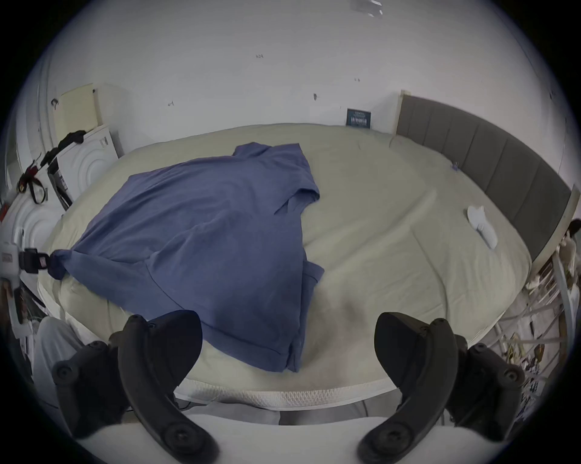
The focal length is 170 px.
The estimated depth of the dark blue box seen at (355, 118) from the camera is 94.6 centimetres.
